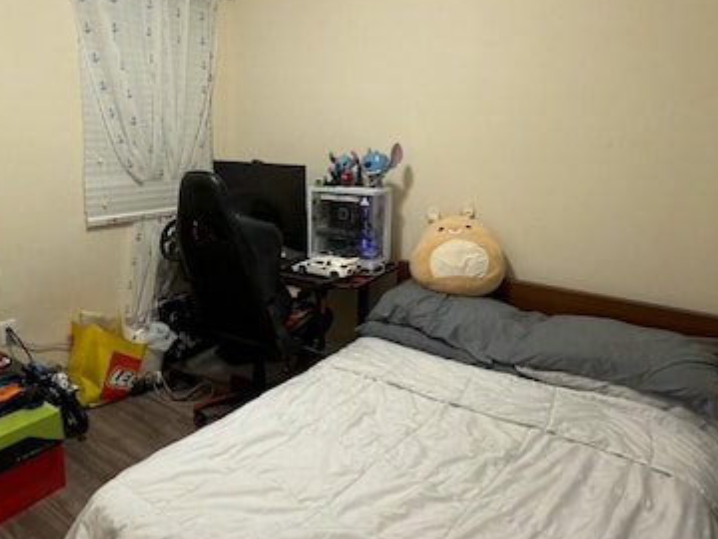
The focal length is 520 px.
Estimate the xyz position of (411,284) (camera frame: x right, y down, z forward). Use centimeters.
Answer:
(23, 6, 250)

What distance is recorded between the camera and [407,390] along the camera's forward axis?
6.16ft

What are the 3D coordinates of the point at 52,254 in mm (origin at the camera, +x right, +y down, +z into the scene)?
(-1552, -76, 2431)

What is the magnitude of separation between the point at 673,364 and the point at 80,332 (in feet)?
8.42

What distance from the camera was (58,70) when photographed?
2281mm

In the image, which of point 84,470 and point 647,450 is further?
point 84,470

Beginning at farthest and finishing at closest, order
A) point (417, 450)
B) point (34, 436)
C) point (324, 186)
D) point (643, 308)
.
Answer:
point (324, 186) → point (643, 308) → point (34, 436) → point (417, 450)

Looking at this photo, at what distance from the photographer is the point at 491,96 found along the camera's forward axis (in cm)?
243

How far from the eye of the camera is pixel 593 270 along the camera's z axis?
238 centimetres

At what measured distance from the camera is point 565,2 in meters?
2.21

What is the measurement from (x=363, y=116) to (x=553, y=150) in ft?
3.19

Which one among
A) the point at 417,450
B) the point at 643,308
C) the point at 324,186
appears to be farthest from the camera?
the point at 324,186

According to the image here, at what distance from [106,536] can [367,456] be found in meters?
0.69

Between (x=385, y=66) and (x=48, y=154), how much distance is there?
1743mm

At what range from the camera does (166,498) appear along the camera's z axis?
1.22 metres

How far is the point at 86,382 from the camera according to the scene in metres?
2.53

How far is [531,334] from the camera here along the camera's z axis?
2.15 m

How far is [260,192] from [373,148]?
26.5 inches

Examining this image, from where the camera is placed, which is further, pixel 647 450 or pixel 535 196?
pixel 535 196

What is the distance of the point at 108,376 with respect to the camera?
2556mm

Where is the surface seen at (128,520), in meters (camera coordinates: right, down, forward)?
(-0.54, 0.57, 1.16)

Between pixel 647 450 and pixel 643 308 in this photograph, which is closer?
pixel 647 450

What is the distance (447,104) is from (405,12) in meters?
0.51
